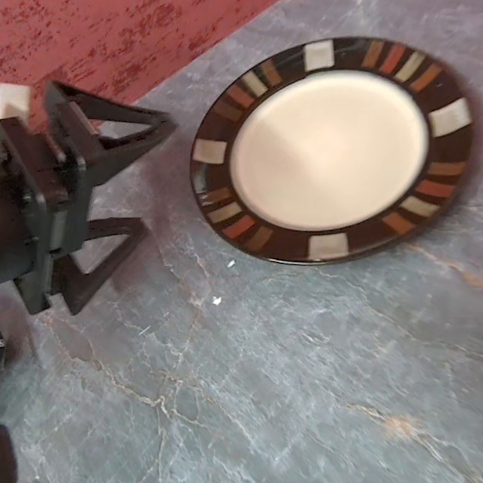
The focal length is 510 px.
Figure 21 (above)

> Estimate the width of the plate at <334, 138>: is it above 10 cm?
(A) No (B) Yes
B
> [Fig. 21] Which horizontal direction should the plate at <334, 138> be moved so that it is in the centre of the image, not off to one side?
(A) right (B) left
B
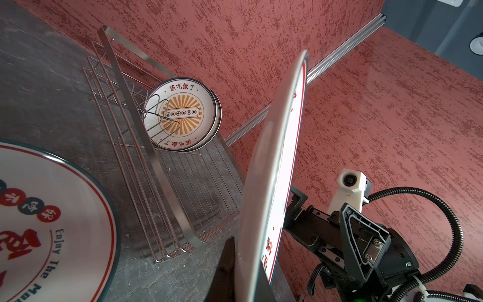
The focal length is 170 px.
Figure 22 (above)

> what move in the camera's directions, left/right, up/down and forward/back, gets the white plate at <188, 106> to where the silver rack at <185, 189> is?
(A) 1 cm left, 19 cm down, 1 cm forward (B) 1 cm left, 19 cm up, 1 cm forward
A
